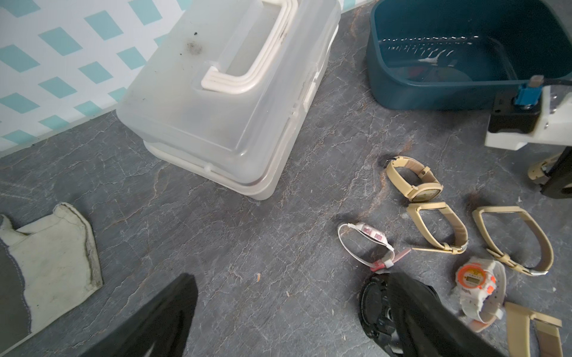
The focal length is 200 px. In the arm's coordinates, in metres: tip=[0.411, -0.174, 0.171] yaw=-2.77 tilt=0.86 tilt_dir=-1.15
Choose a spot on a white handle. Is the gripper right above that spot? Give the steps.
White handle: pixel (243, 81)
Where the gripper would land: (297, 271)
Error right in the picture ≈ -0.041 m
Error up in the picture ≈ 0.149 m
Picture right, in the arm's axes = (cos(yaw), sin(yaw)) = (cos(-2.77), sin(-2.77)) = (-0.932, -0.363)
Picture up, in the arm's axes = (-sin(yaw), cos(yaw)) = (0.363, -0.932)
Move = error right * picture right + error up * picture up = -0.041 * (-0.932, -0.363) + 0.149 * (0.363, -0.932) = (0.092, -0.124) m
New position = tip + move = (0.411, -0.174) + (0.092, -0.124) = (0.503, -0.298) m
Distance to move = sqrt(0.092^2 + (-0.124)^2) = 0.154 m
Lined up (within 0.02 m)? 0.154 >= 0.02, so no
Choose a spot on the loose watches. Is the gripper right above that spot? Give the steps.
Loose watches: pixel (474, 278)
Where the gripper would land: (297, 271)
Error right in the picture ≈ 0.188 m
Error up in the picture ≈ -0.008 m
Picture right, in the arm's axes = (cos(yaw), sin(yaw)) = (cos(-2.77), sin(-2.77)) = (-0.932, -0.363)
Picture up, in the arm's axes = (-sin(yaw), cos(yaw)) = (0.363, -0.932)
Move = error right * picture right + error up * picture up = 0.188 * (-0.932, -0.363) + (-0.008) * (0.363, -0.932) = (-0.178, -0.061) m
New position = tip + move = (0.411, -0.174) + (-0.178, -0.061) = (0.233, -0.235) m
Distance to move = sqrt((-0.178)^2 + (-0.061)^2) = 0.188 m
Lined up (within 0.02 m)? 0.188 >= 0.02, so no
